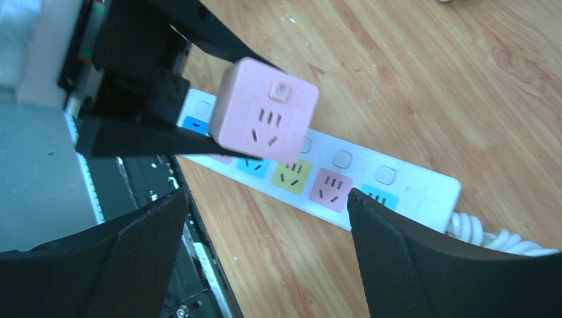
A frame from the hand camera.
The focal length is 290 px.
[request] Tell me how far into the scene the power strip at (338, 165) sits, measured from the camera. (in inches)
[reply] 10.7 inches
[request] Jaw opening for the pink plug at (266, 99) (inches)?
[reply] 2.6 inches
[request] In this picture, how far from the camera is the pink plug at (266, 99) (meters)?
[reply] 0.185 meters
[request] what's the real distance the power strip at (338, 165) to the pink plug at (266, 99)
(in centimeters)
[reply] 11.8 centimeters
